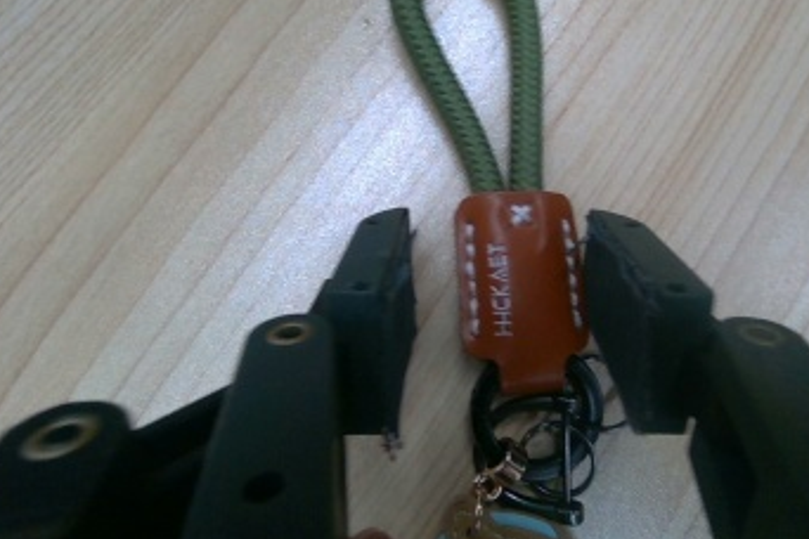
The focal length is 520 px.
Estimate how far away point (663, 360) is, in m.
0.073
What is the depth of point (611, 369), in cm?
8.6
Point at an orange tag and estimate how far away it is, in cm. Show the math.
Pixel: (516, 230)
Edges: (515, 193), (529, 393)
Span in pixels = √((529 − 515)² + (393 − 193)²) = 200 px
Actual span ≈ 4.0 cm
Depth = focal length × actual span / span in pixels = 520 × 4.0 / 200 = 10.4 cm
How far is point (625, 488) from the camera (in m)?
0.110
